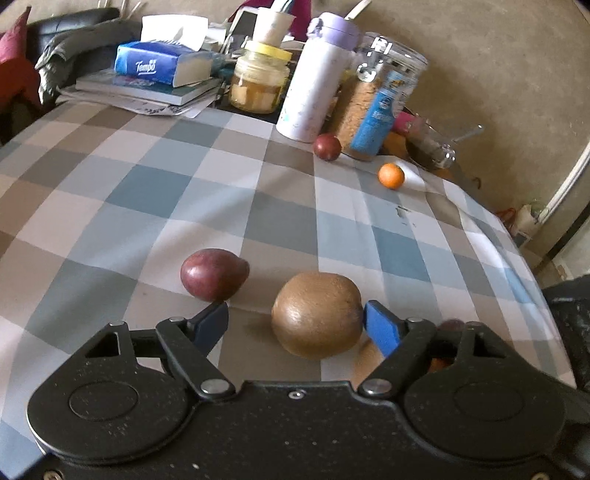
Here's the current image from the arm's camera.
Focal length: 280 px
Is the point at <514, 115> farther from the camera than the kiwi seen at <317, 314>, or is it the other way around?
The point at <514, 115>, I'd say.
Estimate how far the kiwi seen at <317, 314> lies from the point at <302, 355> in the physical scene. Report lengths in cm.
About 2.7 centimeters apart.
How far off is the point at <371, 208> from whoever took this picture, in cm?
About 31.5 centimeters from the camera.
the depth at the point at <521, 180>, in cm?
Its depth is about 155.7 centimeters.
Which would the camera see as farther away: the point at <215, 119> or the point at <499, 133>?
The more distant is the point at <499, 133>.
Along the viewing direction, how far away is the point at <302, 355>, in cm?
14.7 centimeters.
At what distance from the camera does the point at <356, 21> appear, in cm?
The depth is 104.4 centimeters.
